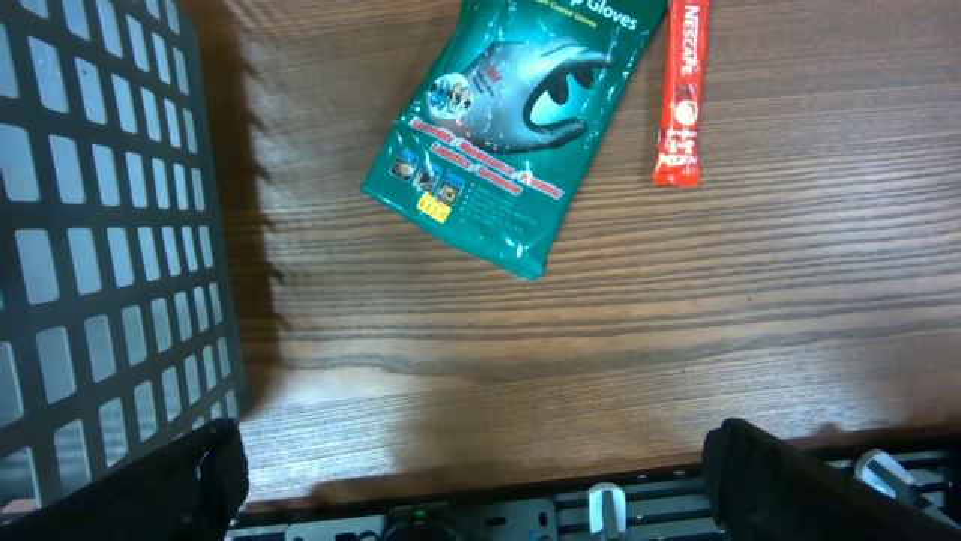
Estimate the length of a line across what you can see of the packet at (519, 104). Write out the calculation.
Real size ≈ 12.6 cm
Edge pixels: (434, 64), (600, 142)
Size in pixels = sqrt((600 - 434)^2 + (142 - 64)^2) = 183 px
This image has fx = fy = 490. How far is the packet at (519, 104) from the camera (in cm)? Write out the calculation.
Distance from the camera = focal length * real size / size in pixels = 490 * 12.6 / 183 = 33.7 cm
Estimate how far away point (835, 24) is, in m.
0.34
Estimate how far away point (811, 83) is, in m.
0.35
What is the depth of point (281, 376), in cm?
36.7
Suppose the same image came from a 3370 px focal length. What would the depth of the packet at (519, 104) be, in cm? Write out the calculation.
Distance from the camera = focal length * real size / size in pixels = 3370 * 12.6 / 183 = 232.0 cm
